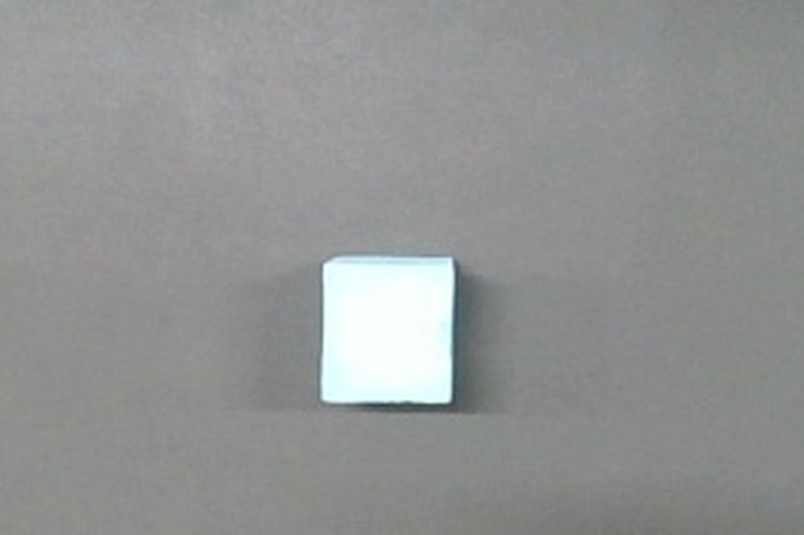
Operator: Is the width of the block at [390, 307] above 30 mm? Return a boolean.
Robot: true
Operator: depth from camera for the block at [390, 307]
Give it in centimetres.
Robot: 51.3
